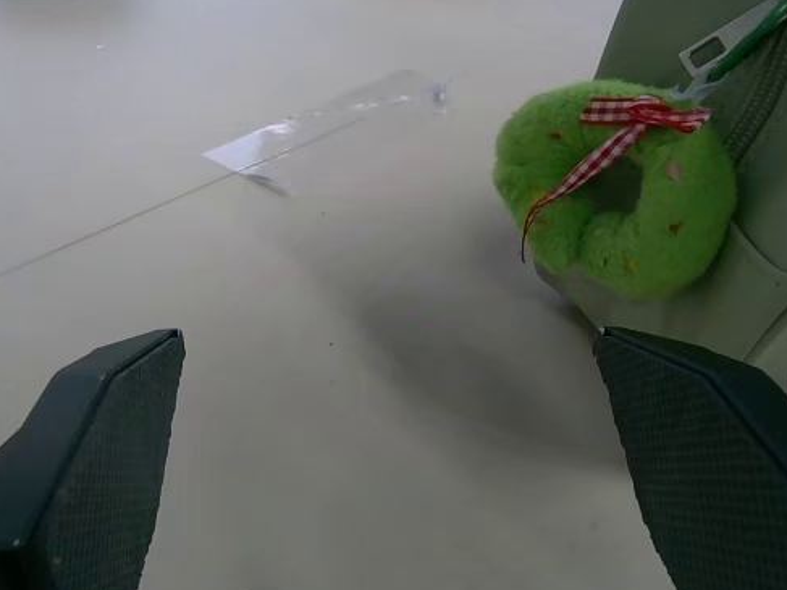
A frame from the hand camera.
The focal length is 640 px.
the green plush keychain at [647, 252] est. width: 7 cm
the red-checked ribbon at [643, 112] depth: 16 cm
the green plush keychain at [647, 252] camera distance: 17 cm
